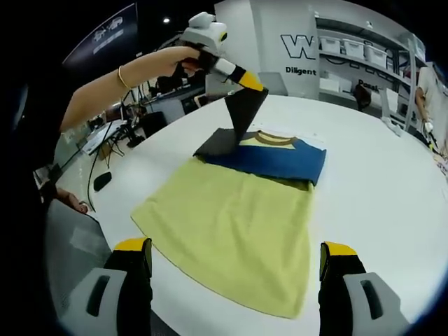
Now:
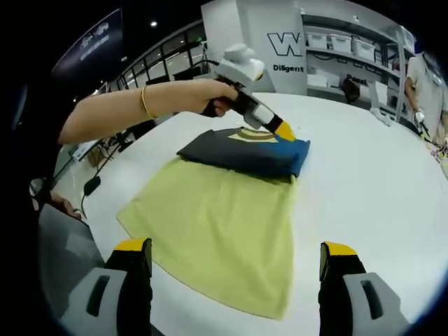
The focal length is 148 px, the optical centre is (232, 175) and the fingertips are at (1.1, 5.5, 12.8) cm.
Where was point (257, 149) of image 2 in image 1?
[275, 154]
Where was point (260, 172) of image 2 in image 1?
[279, 178]
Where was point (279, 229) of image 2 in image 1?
[298, 235]
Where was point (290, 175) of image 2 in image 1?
[308, 183]
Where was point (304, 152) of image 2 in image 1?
[321, 161]
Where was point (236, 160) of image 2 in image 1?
[255, 164]
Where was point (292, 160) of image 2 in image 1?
[310, 168]
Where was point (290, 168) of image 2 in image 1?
[308, 175]
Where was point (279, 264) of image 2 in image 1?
[297, 268]
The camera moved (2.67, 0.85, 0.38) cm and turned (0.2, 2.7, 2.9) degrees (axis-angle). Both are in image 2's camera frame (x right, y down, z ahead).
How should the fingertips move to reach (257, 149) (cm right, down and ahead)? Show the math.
Match in image 1: (275, 154)
Lens distortion: small
Without the rotation = (275, 154) rotated by (-0.2, -2.7, -2.9) degrees = (266, 153)
Disparity in x = 266 − 257 = 9 px, too small to triangulate
Estimated depth ≈ 36.1 cm
Right of the camera ≈ 6.3 cm
Down from the camera ≈ -6.4 cm
Offset = (right, down, depth) − fingertips = (6.3, -6.4, 36.1) − (1.1, 5.5, 12.8) = (5.2, -11.9, 23.3) cm
Between the fingers? no
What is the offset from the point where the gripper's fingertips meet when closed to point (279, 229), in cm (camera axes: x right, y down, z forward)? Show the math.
Match in image 1: (298, 235)
Lens distortion: too large to triangulate
Estimated depth ≈ 19.9 cm
Right of the camera ≈ 7.0 cm
Down from the camera ≈ 8.0 cm
Offset = (right, down, depth) − fingertips = (7.0, 8.0, 19.9) − (1.1, 5.5, 12.8) = (5.9, 2.5, 7.1) cm
Between the fingers? no
